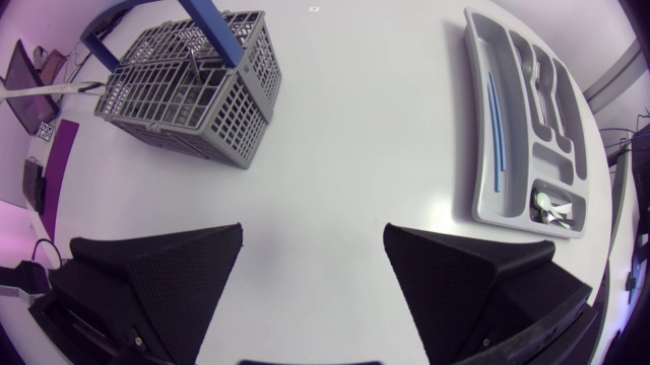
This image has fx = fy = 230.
(1) Which is nearer in depth, the blue stick seen at (495, 133) or the basket seen at (193, 91)? Tell me briefly.
Solution: That's the basket.
(2) Roughly how far is the spot at (265, 78) from the basket seen at (193, 91) in the actual scene in inches? Tell me briefly.
Solution: The distance is about 3.9 inches.
(3) Give me the range from the camera to the spot at (265, 78). In inches, please. Tell me briefly.
Solution: It's roughly 9.9 inches from the lens.
(4) For this image, determine the depth of the spot at (182, 39). In inches, please. Tell me briefly.
Solution: 7.9 inches, roughly.
(5) Depth to the spot at (454, 120), please. In inches, please. Tell me briefly.
Solution: Somewhere near 10.6 inches.
(6) depth of the spot at (456, 226)
In inches, please. Tell me briefly.
Solution: Maybe 9.1 inches.
(7) Relative to the camera, is the spot at (354, 57) farther off than the spot at (321, 249)? Yes or no?
Solution: Yes.
